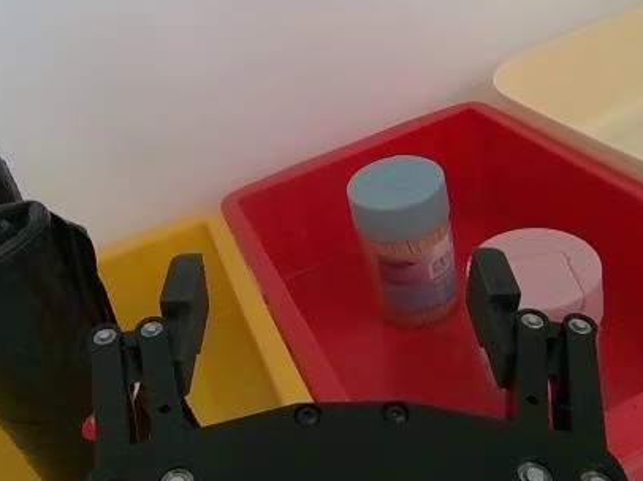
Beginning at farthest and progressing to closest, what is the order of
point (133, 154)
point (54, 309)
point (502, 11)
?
point (502, 11) > point (133, 154) > point (54, 309)

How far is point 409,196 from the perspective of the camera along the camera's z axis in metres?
0.30

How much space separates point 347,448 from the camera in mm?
112

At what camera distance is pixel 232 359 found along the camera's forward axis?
352 millimetres

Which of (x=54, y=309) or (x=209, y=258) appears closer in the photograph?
(x=54, y=309)

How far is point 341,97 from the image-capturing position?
40.9 cm

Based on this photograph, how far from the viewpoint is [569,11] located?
0.45 m

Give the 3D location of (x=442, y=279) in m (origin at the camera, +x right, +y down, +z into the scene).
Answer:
(0.063, 0.020, 0.328)

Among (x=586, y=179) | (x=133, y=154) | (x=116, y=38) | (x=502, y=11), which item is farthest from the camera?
(x=502, y=11)

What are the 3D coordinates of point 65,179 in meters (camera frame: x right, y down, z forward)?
(-0.149, -0.036, 0.359)

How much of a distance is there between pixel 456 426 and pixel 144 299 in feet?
0.88

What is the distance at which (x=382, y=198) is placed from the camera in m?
0.30

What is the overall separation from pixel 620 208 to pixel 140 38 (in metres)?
0.27

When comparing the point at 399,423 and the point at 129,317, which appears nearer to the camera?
the point at 399,423

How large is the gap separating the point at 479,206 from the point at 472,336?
11.1 cm

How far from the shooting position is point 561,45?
0.43 m

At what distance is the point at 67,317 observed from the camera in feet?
0.65

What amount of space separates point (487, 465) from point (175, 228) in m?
0.27

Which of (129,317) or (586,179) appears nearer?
(586,179)

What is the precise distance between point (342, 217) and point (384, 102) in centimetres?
9.0

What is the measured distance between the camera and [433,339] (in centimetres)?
33.2

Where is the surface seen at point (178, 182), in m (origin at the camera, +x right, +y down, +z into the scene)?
(-0.089, -0.036, 0.388)

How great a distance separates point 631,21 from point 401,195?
28.1cm
